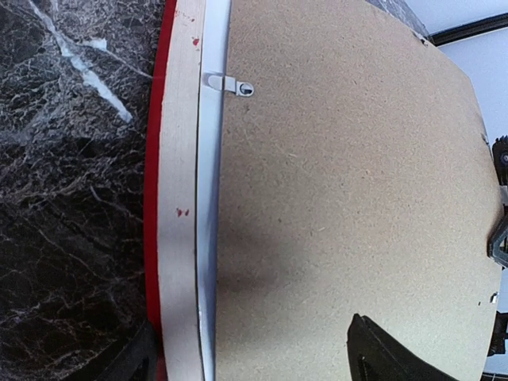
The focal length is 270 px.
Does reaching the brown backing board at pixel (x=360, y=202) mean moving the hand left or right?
The brown backing board at pixel (x=360, y=202) lies to the gripper's right.
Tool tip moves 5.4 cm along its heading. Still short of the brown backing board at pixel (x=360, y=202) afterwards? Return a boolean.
True
